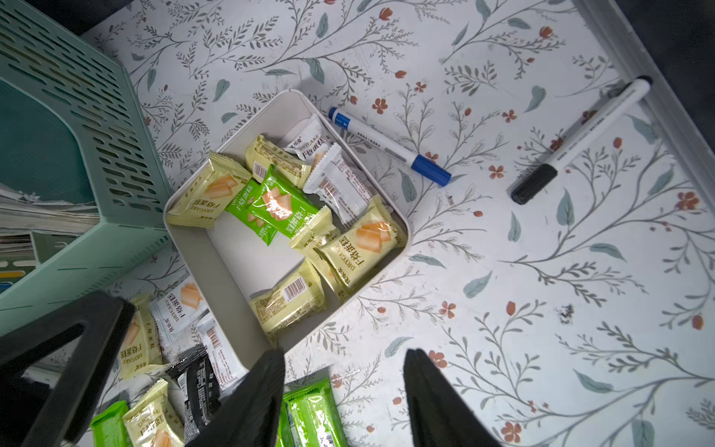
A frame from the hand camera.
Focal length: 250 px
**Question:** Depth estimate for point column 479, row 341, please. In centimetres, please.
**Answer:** 23.1 cm.

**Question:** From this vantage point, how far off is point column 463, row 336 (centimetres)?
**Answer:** 23.4 cm.

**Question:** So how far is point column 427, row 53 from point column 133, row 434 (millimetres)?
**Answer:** 492 mm.

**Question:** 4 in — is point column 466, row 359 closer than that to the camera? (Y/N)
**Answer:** N.

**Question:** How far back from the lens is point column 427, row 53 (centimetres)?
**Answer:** 27.5 cm.

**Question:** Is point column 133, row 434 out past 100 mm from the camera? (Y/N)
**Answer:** Y.

